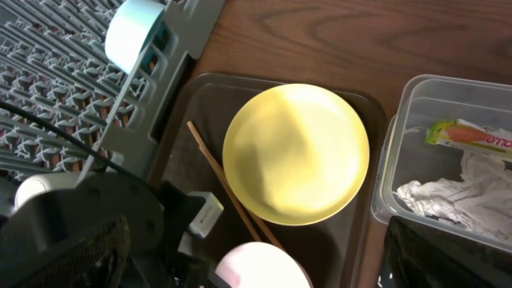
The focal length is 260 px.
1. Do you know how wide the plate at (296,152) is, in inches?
7.4 inches
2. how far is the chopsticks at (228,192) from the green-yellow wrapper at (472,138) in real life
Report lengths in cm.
29.0 centimetres
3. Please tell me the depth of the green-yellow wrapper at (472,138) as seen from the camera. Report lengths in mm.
275 millimetres
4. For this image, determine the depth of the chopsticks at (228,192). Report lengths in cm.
35.5 centimetres
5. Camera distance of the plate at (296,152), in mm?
349 millimetres
